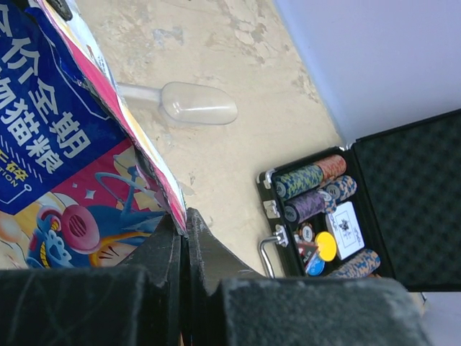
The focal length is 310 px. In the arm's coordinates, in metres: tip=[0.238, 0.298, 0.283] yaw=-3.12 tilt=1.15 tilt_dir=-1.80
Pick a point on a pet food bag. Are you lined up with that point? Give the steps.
Pet food bag: pixel (48, 149)
Going straight down, the gripper lands at: (79, 252)
Gap right in the image ~ -0.061 m
Gap up in the image ~ 0.043 m
Image right, in the arm's axes = (cos(yaw), sin(yaw)) = (cos(-3.12), sin(-3.12)) = (-1.000, -0.022)
Image up, in the arm's axes = (-sin(yaw), cos(yaw)) = (0.022, -1.000)
Move = gap right * image right + gap up * image up = -0.061 * (-1.000, -0.022) + 0.043 * (0.022, -1.000) = (0.062, -0.042) m
Goal = tip + move = (0.238, 0.298) + (0.062, -0.042) = (0.300, 0.256) m
Distance to move = sqrt(0.062**2 + (-0.042)**2) = 0.075 m
Lined up (within 0.02 m)? 0.075 >= 0.02, so no
